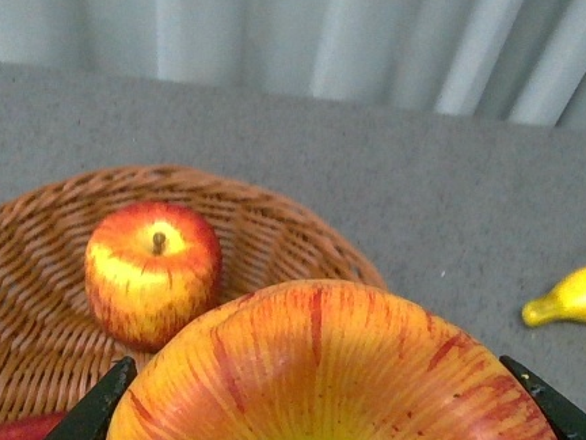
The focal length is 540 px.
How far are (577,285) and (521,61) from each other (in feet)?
0.82

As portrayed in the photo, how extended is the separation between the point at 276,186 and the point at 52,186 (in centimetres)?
17.1

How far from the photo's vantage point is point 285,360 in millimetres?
67

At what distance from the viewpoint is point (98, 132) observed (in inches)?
16.84

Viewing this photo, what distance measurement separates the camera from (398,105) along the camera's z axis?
541mm

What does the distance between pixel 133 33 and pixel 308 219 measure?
29.8cm

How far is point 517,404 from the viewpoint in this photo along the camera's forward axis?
0.07 meters

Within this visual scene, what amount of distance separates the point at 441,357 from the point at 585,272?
33.4 centimetres

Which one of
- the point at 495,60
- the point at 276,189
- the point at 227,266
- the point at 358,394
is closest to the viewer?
the point at 358,394

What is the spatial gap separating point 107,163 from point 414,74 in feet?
0.96

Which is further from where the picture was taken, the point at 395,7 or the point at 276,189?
the point at 395,7

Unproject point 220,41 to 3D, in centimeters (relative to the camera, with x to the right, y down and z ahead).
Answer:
(-6.5, -15.8, 48.7)

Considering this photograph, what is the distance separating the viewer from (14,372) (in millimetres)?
264

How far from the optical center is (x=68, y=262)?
295 millimetres

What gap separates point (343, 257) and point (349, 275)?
11 millimetres

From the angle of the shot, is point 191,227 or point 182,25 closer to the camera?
point 191,227

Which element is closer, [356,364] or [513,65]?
[356,364]

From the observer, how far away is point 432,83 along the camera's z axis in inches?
20.65

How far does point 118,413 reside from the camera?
7.1 centimetres

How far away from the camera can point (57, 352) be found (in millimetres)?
275

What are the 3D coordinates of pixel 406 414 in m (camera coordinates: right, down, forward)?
(0.014, 0.024, 0.067)

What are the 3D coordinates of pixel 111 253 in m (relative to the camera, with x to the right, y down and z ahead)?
(-0.084, 0.015, 0.246)

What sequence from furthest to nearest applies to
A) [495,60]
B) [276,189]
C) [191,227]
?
[495,60] → [276,189] → [191,227]
